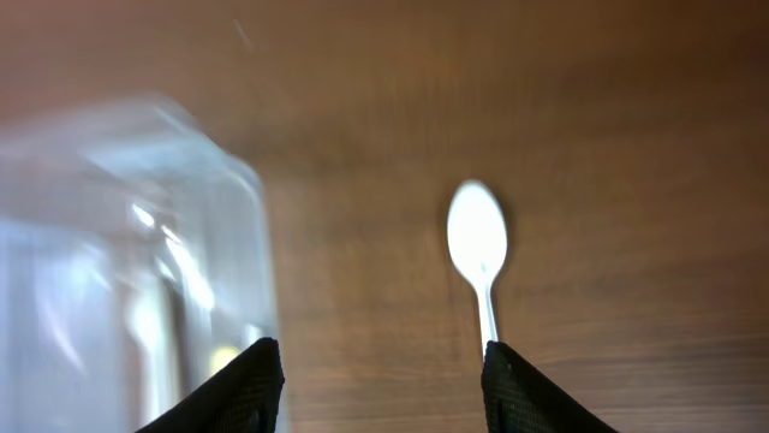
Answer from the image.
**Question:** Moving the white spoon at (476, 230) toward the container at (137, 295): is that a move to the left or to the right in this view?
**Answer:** Left

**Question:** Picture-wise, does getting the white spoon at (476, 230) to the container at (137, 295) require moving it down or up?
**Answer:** Down

